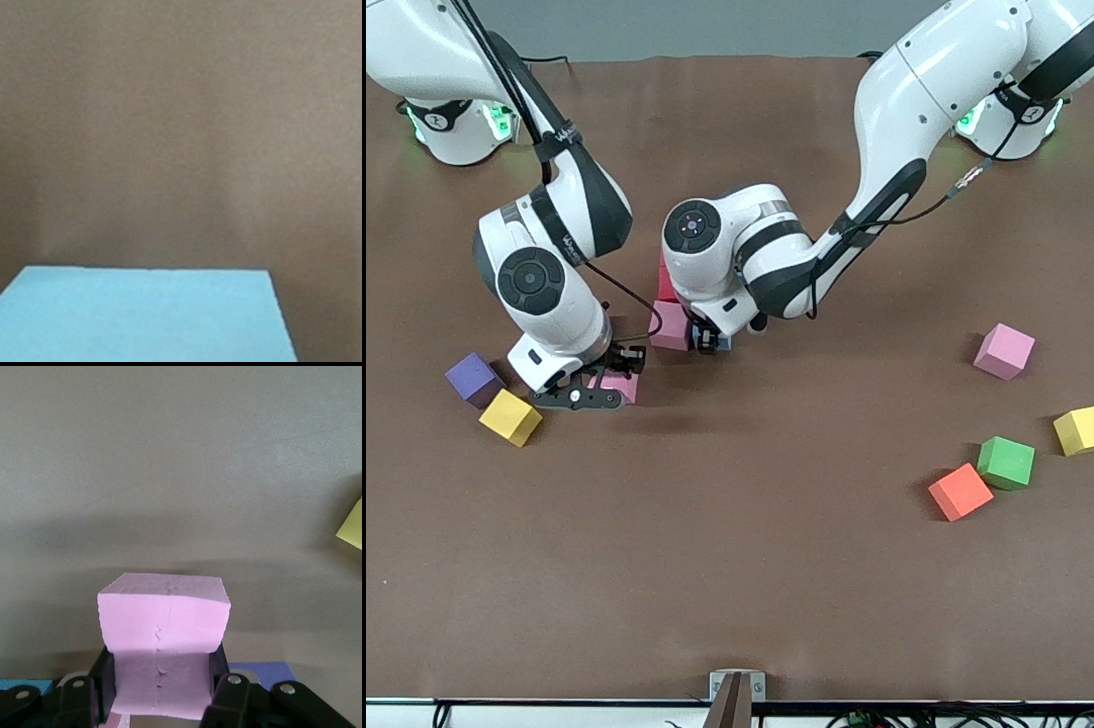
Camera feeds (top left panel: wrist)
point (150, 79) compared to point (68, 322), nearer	Point (68, 322)
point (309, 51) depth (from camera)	158 millimeters
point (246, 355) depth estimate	114 millimeters
